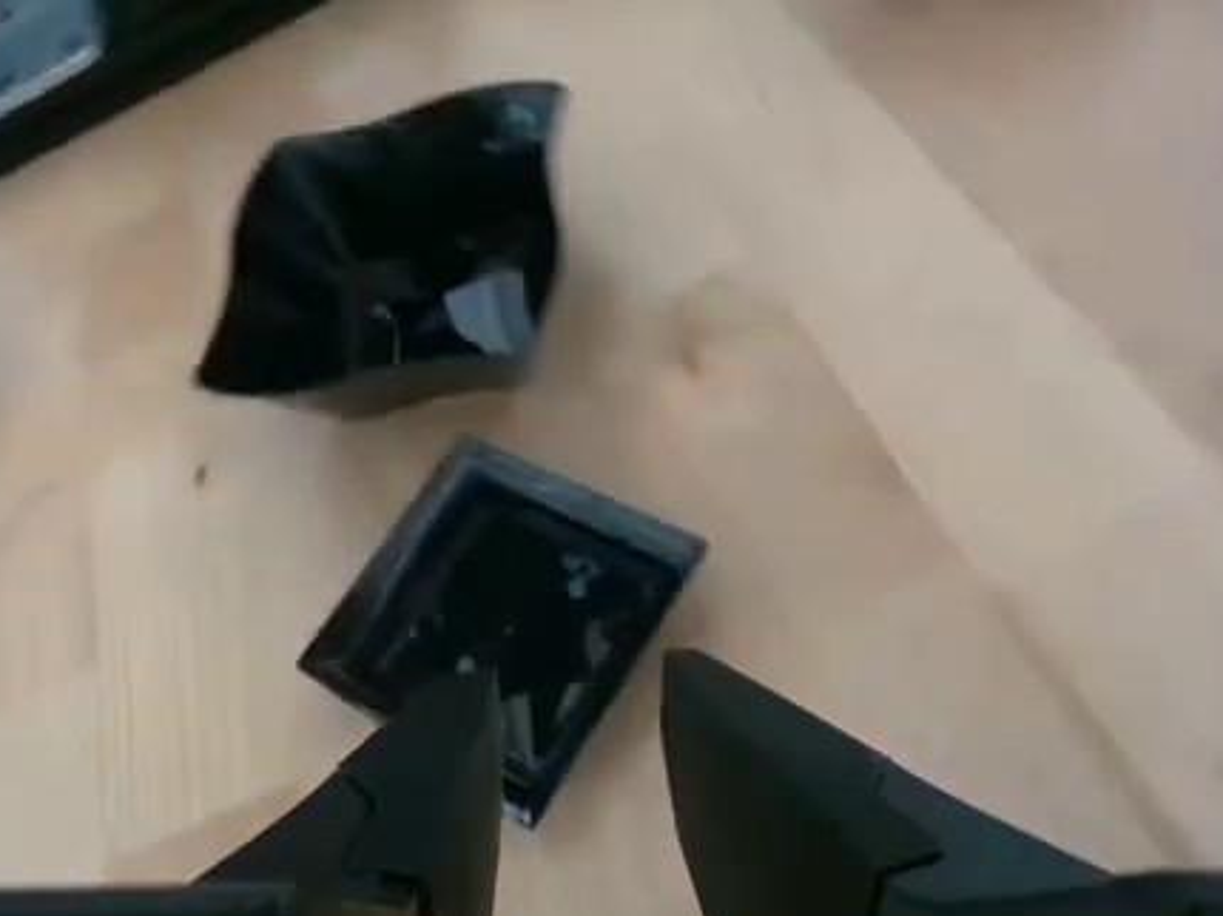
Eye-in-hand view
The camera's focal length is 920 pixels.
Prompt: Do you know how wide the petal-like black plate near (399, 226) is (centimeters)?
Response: 7.9 centimetres

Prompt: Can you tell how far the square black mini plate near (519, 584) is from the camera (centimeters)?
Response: 18.8 centimetres

